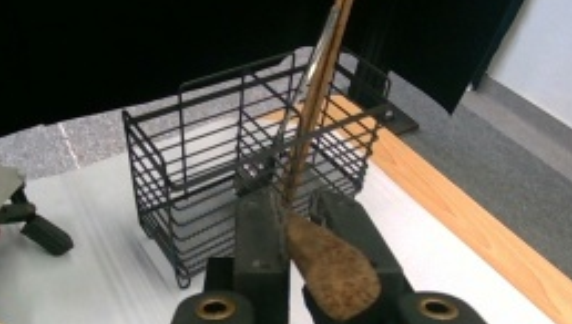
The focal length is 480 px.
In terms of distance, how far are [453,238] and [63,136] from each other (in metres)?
1.341

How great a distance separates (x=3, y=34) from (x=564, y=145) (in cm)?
173.3

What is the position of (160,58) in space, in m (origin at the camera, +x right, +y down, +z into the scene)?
(-0.347, -0.282, 1.333)

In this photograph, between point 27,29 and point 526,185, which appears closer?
point 27,29

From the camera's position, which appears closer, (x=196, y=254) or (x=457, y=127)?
(x=196, y=254)

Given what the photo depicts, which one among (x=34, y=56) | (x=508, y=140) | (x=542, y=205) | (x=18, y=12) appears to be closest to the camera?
(x=18, y=12)

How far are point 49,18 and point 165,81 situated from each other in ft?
1.185

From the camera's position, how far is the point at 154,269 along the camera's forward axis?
0.405 metres

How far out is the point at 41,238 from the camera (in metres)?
0.388

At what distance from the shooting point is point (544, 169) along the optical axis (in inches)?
65.05

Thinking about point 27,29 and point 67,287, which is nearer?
point 67,287

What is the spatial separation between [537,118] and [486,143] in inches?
8.70

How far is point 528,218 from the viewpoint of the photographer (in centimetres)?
146.3

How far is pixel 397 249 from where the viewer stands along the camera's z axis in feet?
1.508

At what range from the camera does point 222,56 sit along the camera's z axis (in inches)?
57.42

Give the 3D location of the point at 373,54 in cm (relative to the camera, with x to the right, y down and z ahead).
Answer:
(28.1, -34.6, 162.9)

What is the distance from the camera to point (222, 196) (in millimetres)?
478

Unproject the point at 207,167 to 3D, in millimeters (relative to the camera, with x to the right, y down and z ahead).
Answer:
(-84, 7, 509)

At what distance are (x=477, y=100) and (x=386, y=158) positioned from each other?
1.474 m

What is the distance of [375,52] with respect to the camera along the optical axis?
163.1cm

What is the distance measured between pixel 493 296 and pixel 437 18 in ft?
3.764

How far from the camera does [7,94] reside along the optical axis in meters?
1.134

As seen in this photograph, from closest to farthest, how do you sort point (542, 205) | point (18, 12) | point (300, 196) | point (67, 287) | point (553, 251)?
point (67, 287) < point (300, 196) < point (18, 12) < point (553, 251) < point (542, 205)
